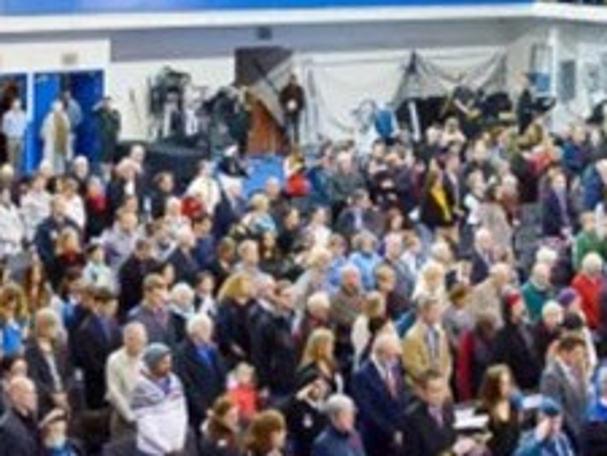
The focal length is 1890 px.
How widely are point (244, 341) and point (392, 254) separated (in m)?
2.70

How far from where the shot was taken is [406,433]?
40.5 feet

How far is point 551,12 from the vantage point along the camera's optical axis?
121ft

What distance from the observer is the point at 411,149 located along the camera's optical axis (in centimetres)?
2672

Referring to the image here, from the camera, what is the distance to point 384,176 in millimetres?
24286

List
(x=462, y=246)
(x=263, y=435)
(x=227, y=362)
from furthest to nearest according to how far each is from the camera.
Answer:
(x=462, y=246), (x=227, y=362), (x=263, y=435)

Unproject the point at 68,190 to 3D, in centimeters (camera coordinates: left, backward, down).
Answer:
(258, -2088, -41)

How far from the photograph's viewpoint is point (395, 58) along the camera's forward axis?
36709 mm

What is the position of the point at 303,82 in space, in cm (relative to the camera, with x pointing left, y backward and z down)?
(0, -3527, -270)

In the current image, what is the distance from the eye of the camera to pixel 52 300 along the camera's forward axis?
16.3 metres

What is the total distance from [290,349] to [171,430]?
238 cm

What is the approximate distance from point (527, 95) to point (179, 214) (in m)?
17.7

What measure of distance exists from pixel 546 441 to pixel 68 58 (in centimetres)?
2125

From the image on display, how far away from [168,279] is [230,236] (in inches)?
87.7

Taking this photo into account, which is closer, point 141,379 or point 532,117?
point 141,379

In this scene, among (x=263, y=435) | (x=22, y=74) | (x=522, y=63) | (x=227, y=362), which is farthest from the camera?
(x=522, y=63)

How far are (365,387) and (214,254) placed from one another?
209 inches

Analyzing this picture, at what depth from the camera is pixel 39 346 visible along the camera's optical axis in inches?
536

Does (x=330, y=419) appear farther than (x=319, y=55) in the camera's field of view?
No

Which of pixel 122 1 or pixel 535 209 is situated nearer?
pixel 535 209

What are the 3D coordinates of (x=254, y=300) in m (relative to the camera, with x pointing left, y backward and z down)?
(0.39, -15.02, 0.58)

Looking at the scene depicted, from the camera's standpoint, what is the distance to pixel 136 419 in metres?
12.7

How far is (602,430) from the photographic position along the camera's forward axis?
1217cm
